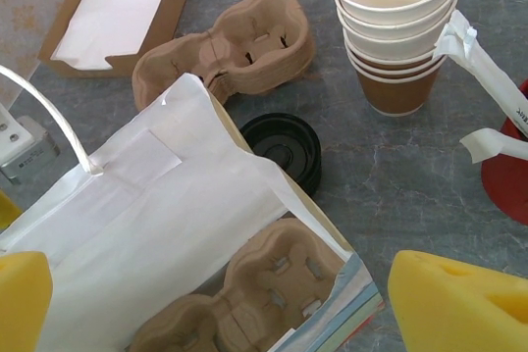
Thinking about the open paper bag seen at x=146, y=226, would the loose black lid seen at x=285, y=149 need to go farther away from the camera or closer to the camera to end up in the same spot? closer
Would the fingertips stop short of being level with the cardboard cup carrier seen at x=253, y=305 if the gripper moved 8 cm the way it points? yes
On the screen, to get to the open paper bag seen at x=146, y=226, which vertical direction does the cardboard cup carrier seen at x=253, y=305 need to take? up
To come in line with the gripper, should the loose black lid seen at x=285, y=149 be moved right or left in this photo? left
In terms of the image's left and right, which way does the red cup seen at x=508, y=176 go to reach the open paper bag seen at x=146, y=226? left
